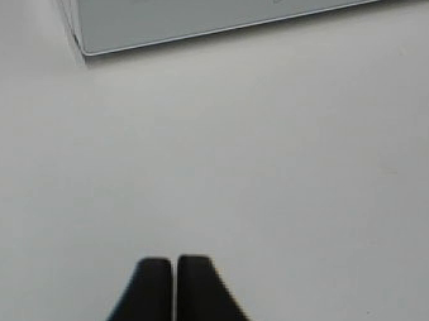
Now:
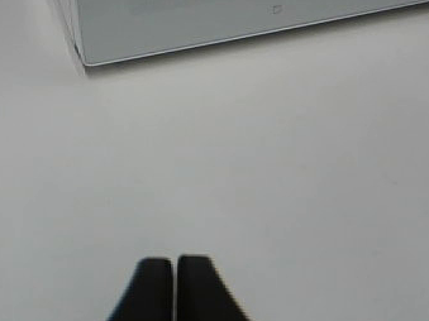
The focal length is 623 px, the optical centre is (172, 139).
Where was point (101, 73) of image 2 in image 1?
[101, 63]
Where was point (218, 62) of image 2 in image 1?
[218, 51]
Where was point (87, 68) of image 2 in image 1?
[87, 58]
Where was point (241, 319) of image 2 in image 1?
on the gripper
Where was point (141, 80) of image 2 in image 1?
[140, 69]
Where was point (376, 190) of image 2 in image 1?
[376, 179]
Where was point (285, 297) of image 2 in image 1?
[284, 286]
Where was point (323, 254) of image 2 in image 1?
[322, 243]
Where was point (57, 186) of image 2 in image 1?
[57, 175]
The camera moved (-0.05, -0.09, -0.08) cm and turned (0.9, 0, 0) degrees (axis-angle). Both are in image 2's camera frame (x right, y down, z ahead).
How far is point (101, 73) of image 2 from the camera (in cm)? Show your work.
Same point in image 1: (101, 63)
Lens distortion: small
Without the rotation = (101, 63) rotated by (-0.9, 0, 0) degrees = (101, 73)
Disparity in x = 101 − 101 = 0 px, too small to triangulate
Depth ≈ 52.1 cm
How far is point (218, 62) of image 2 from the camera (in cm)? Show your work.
Same point in image 1: (218, 51)
Lens distortion: small
Without the rotation = (218, 51) rotated by (-0.9, 0, 0) degrees = (218, 61)
Disparity in y = 61 − 62 = -1 px, too small to triangulate
Depth ≈ 53.1 cm
